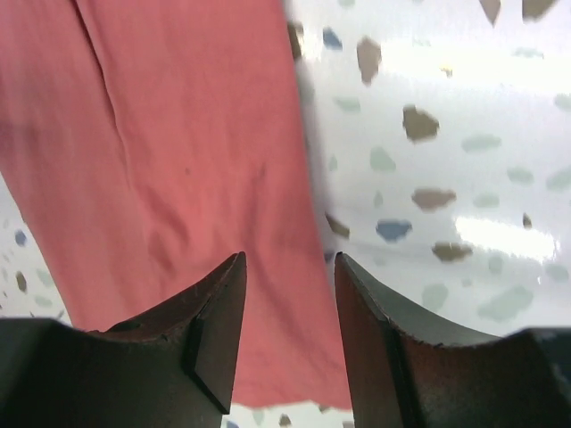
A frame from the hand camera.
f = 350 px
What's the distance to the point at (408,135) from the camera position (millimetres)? around 177 mm
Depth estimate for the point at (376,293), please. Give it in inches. around 3.8 in
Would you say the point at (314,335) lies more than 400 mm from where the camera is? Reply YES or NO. NO
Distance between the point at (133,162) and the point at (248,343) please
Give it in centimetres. around 14.8 cm
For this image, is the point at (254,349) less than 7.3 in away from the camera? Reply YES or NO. NO
